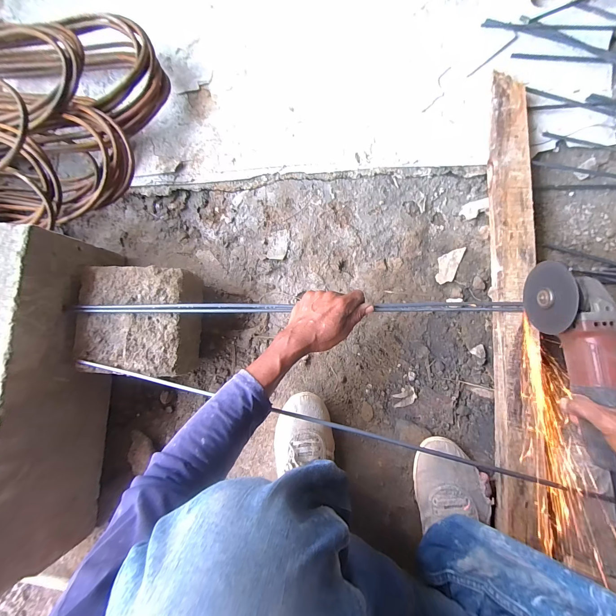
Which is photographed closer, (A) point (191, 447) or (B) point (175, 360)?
(A) point (191, 447)

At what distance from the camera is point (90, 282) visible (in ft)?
1.698

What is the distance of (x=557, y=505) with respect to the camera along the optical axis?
0.401 metres

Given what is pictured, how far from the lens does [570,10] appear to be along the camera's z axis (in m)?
0.527

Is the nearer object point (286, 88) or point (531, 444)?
point (531, 444)

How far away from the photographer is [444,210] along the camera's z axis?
0.565 metres

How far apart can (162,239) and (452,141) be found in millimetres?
655

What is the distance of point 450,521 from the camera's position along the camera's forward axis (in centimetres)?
36.7

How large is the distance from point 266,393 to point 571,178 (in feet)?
2.265

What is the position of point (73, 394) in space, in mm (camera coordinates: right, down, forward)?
(-448, 166, 534)

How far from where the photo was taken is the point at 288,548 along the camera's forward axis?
141 mm

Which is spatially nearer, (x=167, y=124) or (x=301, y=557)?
(x=301, y=557)

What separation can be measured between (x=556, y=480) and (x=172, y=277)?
69.0cm

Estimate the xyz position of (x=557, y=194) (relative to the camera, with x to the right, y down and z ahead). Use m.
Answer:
(0.481, -0.219, 0.538)

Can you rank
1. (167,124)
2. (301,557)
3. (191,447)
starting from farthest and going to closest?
(167,124) > (191,447) > (301,557)

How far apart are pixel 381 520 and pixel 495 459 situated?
221 mm

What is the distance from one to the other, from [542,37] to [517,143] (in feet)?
0.774

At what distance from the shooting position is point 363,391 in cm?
54.2

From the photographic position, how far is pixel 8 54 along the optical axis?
678mm

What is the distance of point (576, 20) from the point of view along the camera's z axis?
1.735 feet

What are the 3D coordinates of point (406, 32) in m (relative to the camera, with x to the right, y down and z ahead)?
(0.196, -0.552, 0.559)

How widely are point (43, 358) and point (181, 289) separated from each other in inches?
10.01

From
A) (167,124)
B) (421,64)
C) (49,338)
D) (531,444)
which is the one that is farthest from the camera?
(167,124)
